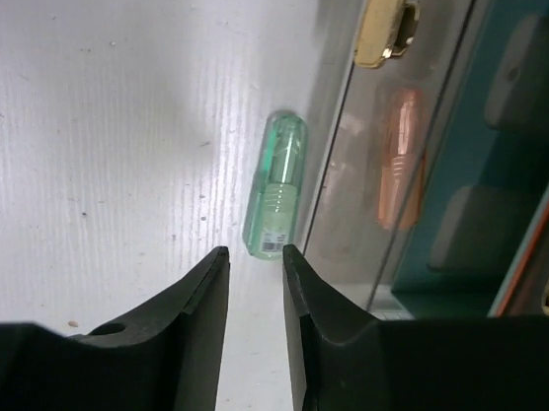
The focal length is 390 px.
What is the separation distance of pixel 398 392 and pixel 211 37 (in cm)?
18.8

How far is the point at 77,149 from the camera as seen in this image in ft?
0.617

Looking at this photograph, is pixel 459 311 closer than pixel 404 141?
No

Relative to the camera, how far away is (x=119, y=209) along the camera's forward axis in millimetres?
206

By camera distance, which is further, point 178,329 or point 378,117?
point 378,117

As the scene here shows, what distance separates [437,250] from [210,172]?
0.175 metres

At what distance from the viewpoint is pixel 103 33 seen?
0.566 feet

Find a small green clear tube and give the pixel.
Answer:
[274,186]

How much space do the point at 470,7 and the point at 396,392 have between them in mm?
251

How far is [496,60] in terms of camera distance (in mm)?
237

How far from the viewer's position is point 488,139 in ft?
0.843

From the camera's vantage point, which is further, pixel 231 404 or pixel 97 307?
pixel 231 404

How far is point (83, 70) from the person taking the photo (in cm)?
17.6

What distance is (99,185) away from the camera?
19.8cm

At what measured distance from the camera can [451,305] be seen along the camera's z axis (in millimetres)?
282

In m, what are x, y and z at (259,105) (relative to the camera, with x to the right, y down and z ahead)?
(-0.008, -0.053, 0.207)

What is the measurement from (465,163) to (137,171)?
0.676ft

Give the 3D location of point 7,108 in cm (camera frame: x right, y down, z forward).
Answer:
(-12.1, -4.4, 17.3)

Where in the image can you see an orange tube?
(401, 157)
